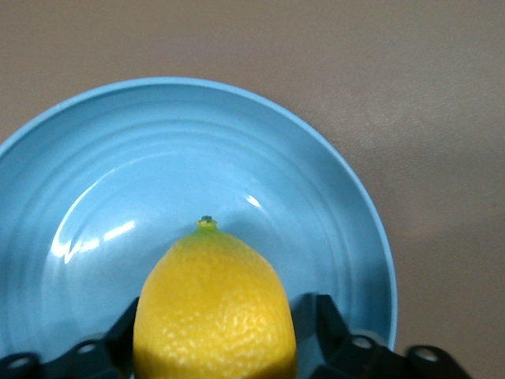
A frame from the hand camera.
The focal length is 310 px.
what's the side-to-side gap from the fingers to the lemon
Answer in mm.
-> Left: 3 mm
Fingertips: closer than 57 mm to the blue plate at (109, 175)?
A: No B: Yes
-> A
